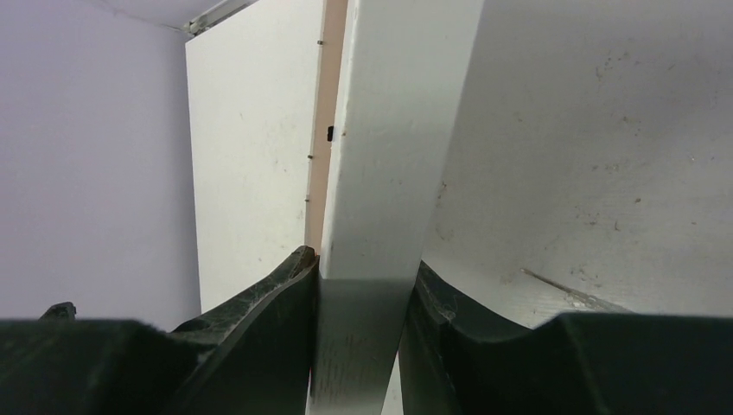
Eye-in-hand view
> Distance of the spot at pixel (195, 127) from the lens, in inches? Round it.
32 inches
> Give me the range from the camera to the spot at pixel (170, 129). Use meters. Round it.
0.82 meters
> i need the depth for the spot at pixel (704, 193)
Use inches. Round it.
12 inches
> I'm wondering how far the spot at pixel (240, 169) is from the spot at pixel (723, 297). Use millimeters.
680 millimeters
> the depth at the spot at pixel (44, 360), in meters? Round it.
0.03 meters
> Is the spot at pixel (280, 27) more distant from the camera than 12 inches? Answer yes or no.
Yes
